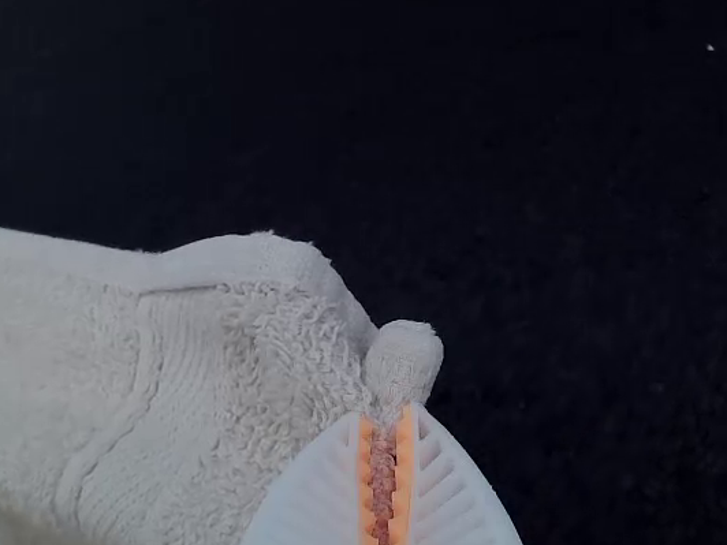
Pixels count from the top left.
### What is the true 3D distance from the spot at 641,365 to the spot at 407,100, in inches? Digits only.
5.1

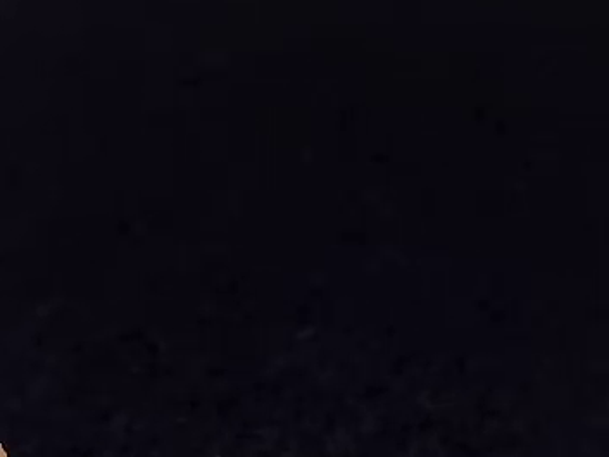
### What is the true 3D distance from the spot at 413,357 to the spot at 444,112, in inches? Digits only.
4.7

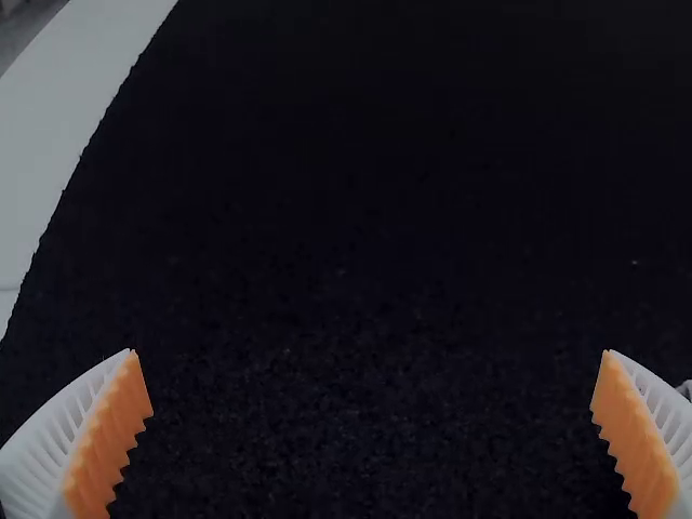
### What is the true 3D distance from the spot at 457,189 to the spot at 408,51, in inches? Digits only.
6.5

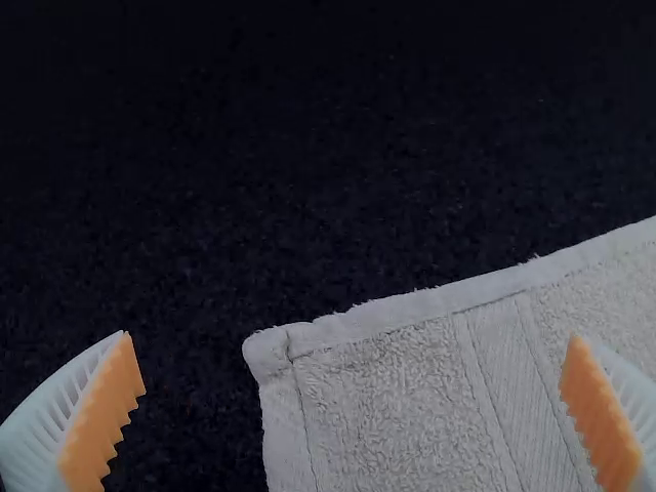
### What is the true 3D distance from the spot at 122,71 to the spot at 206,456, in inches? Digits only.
6.1

